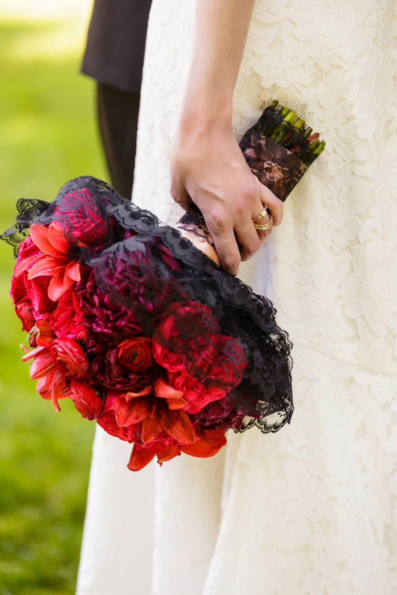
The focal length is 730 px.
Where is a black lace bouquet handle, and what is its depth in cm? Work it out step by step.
Location: (269, 158)
Edge pixels: (186, 231), (305, 124)
Size in the image = sqrt((305 - 186)**2 + (231 - 124)**2) = 160 px
Real size ~ 15.6 cm
Distance = focal length * real size / size in the image = 730 * 15.6 / 160 = 71.2 cm
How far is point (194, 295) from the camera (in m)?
0.604
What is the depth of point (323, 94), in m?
0.717
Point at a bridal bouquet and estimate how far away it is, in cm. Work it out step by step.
Location: (142, 325)
Edge pixels: (17, 206), (276, 429)
Size in the image = sqrt((276 - 17)**2 + (429 - 206)**2) = 342 px
Real size ~ 29.3 cm
Distance = focal length * real size / size in the image = 730 * 29.3 / 342 = 62.5 cm
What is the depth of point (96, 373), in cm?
62.7
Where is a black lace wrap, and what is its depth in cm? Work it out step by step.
Location: (271, 162)
Edge pixels: (245, 134), (294, 187)
Size in the image = sqrt((294 - 245)**2 + (187 - 134)**2) = 72 px
Real size ~ 7.1 cm
Distance = focal length * real size / size in the image = 730 * 7.1 / 72 = 72.0 cm
